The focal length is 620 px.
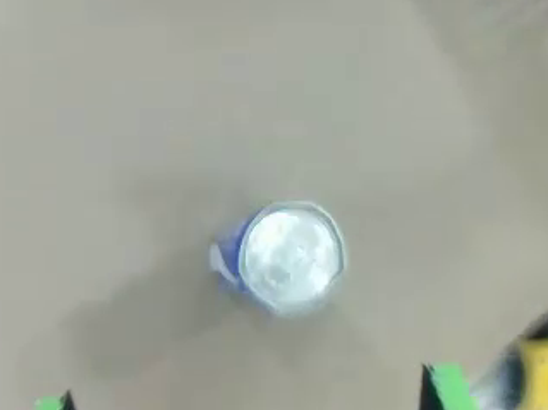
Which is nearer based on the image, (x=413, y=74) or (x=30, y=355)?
(x=30, y=355)

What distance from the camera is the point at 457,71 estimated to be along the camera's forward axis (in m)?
0.45

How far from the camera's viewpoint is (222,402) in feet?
1.31

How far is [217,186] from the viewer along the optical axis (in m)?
0.41

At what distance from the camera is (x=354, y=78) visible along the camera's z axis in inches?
16.92

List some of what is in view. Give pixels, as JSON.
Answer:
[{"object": "upright blue can", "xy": [282, 256]}]

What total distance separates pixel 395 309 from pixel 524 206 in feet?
0.43

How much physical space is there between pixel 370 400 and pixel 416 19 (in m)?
0.28

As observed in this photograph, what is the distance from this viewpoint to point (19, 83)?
384mm

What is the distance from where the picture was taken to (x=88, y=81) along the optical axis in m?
0.39

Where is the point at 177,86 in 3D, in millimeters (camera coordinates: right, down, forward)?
(-64, -79, 405)

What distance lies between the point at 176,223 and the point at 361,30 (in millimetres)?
191

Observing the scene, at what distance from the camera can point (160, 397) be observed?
0.39 metres

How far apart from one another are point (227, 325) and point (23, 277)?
0.455 ft

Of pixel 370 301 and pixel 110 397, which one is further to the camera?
pixel 370 301

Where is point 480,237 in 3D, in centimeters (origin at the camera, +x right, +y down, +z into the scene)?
(15.3, 2.4, 44.4)

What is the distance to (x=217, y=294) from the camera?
40.4cm
